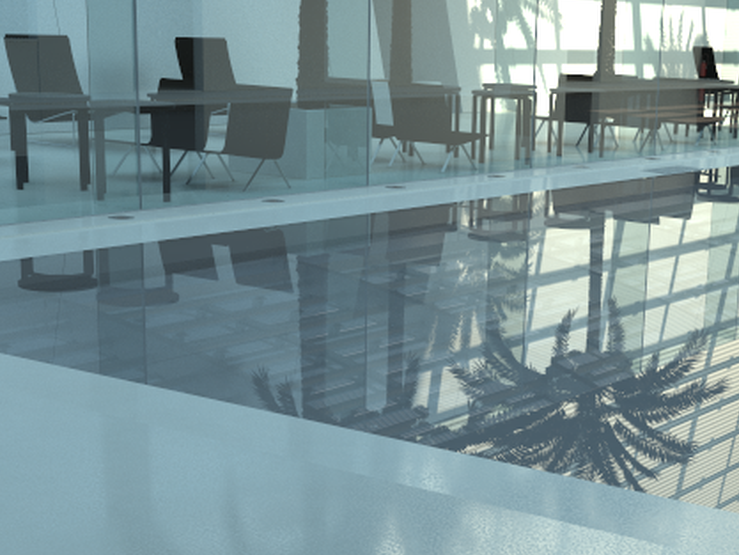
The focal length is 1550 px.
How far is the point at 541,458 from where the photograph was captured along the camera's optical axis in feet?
19.2

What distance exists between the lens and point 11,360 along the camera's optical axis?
7337 millimetres

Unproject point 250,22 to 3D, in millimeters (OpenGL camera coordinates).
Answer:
(-944, 2060, -13198)

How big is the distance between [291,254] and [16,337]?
3.16m

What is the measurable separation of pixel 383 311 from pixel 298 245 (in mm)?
2498

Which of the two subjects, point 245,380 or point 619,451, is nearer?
point 619,451

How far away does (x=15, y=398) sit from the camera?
648 centimetres

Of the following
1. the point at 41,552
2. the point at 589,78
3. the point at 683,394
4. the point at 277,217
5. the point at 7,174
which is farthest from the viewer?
the point at 589,78

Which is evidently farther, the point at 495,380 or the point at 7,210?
the point at 7,210

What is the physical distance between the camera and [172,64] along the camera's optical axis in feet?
41.2

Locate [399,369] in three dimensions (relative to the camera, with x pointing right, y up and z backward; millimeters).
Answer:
(144, -438, -7325)

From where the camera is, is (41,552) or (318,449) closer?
(41,552)

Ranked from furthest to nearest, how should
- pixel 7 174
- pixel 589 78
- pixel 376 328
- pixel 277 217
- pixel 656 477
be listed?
pixel 589 78
pixel 277 217
pixel 7 174
pixel 376 328
pixel 656 477

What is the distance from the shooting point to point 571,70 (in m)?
17.3

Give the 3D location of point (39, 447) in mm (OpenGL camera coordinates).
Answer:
(-1192, -628, -5758)

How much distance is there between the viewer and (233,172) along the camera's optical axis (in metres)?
13.2

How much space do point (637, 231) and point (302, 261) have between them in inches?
129

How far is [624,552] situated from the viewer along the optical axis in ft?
15.3

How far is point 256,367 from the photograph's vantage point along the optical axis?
7.31 metres

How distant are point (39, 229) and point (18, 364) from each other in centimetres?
415

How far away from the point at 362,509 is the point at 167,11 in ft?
26.4

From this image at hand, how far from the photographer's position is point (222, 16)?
12.9 m

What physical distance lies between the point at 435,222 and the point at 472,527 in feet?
25.7
